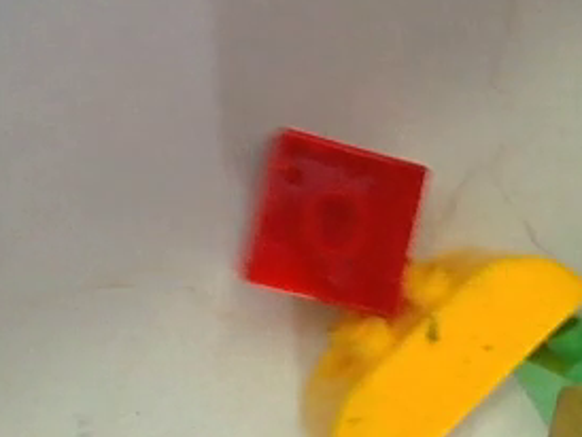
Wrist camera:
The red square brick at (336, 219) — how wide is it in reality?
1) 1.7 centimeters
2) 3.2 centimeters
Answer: 2) 3.2 centimeters
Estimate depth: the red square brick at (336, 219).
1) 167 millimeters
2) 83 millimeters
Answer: 1) 167 millimeters
